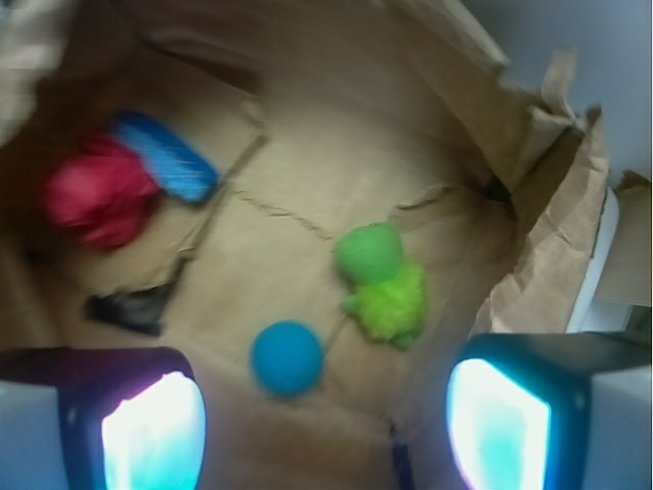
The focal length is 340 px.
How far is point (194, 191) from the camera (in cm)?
18.6
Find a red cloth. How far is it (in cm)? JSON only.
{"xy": [97, 195], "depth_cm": 16.1}
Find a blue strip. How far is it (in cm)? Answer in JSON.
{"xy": [164, 167], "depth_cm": 18.5}
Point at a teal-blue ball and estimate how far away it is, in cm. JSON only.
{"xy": [289, 357], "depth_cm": 17.7}
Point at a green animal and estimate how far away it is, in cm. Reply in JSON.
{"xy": [380, 282], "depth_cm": 17.4}
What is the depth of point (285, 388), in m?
0.174
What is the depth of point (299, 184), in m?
0.213
